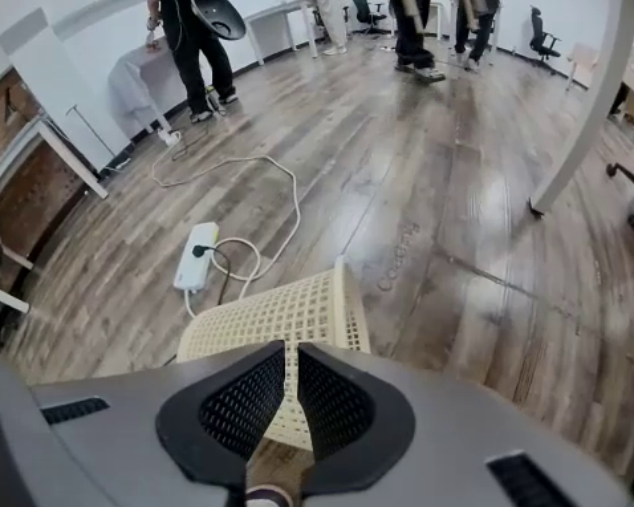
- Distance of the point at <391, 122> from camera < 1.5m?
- yes
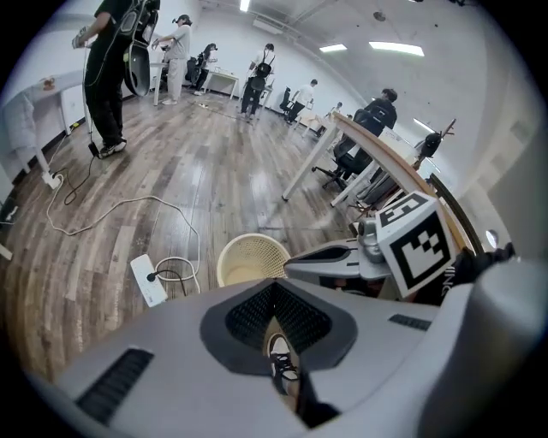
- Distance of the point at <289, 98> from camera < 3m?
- no
